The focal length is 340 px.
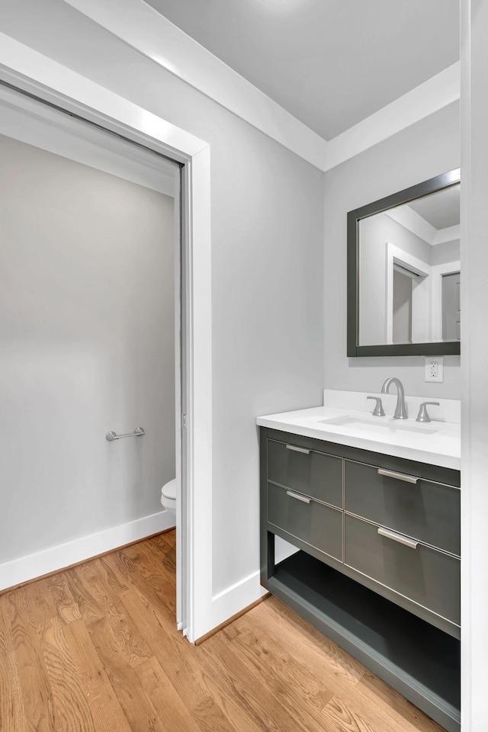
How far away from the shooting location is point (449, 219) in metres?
1.56

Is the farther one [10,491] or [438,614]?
[10,491]

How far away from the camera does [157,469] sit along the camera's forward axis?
7.89 feet

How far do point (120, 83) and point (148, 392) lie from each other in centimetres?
167

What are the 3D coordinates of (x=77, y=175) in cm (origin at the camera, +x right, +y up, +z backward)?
(-100, 114, -204)

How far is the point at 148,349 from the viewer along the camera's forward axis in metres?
2.37

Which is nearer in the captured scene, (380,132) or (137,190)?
(380,132)

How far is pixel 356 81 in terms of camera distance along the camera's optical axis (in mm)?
1618

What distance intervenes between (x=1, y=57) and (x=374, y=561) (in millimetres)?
2010

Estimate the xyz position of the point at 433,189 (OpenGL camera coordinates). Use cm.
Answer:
(89, 83, -160)

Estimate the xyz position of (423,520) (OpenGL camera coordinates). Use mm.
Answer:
(587, -505, -1114)

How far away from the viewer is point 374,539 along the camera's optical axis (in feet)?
4.11

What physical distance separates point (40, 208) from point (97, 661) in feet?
7.21

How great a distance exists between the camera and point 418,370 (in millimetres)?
1688

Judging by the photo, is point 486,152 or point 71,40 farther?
point 71,40

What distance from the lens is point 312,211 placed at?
2.01 metres

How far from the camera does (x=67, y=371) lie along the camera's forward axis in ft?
6.61

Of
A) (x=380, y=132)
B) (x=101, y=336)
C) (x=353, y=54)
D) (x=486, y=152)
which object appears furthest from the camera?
(x=101, y=336)

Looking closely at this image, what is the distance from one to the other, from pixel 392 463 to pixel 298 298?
105 centimetres

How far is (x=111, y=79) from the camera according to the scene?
3.94 feet

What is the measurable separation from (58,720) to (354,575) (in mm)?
1115

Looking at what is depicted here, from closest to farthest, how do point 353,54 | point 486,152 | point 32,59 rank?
point 486,152 → point 32,59 → point 353,54

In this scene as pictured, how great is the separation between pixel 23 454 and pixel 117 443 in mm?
520
